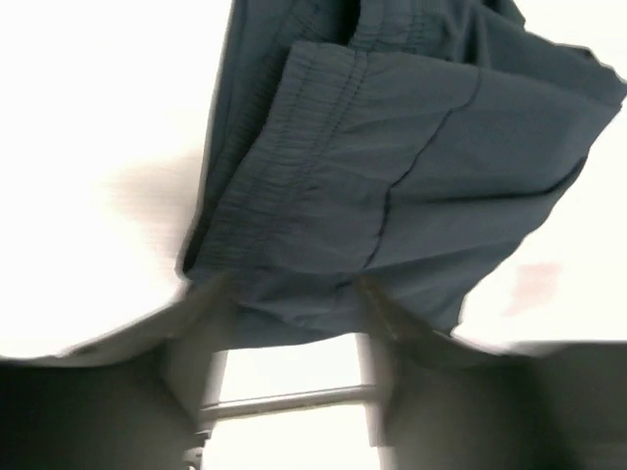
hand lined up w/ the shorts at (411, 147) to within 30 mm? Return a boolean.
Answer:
False
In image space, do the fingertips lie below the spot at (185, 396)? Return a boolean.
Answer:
False
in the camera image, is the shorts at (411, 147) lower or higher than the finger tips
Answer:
Higher
